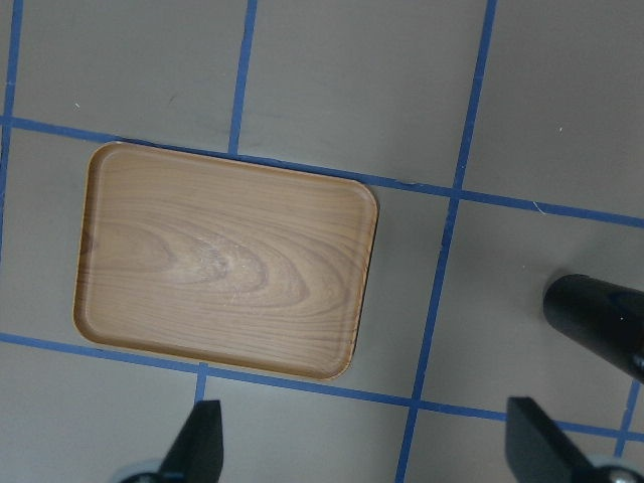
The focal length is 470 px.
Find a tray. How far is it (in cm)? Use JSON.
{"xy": [217, 261], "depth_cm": 51.1}
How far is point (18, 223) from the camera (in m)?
0.509
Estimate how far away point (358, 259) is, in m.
0.509
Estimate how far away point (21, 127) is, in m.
0.497
